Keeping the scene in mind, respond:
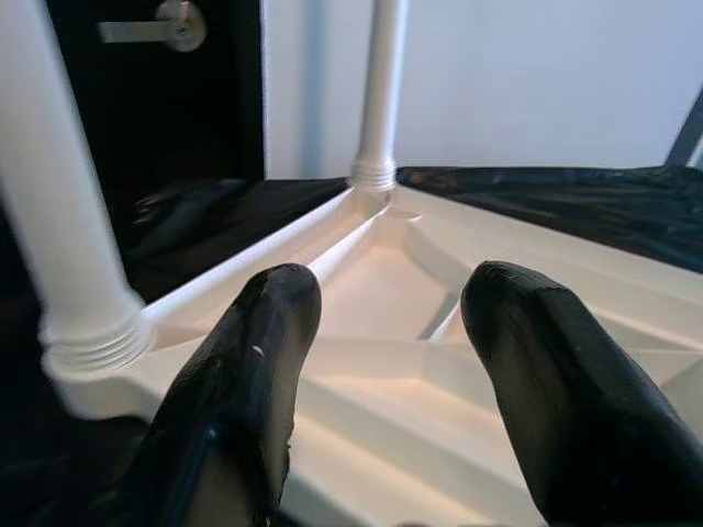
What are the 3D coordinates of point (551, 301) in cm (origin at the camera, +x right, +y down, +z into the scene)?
(3.2, 0.6, 7.3)

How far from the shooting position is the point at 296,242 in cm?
39.1

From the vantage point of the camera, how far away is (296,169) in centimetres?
67.6

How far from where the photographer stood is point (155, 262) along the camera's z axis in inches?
15.31

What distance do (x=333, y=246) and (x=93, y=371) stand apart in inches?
8.15

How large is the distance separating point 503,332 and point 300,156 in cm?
61.9

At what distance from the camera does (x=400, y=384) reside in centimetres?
28.3

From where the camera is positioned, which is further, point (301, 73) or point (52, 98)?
point (301, 73)

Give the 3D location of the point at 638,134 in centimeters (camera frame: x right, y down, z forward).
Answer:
(54.4, -24.7, 85.4)

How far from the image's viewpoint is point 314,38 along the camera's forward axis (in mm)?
598

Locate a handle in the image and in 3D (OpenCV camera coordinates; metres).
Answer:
(166,22), at (-0.267, -0.338, 0.625)

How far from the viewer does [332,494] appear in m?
0.217

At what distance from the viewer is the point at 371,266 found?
40.6cm

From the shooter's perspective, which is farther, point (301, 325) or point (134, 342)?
point (134, 342)

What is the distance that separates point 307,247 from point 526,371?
1.083ft

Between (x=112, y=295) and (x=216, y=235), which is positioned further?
(x=216, y=235)

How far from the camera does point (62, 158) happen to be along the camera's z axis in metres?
0.194

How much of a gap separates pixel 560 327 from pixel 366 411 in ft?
0.663
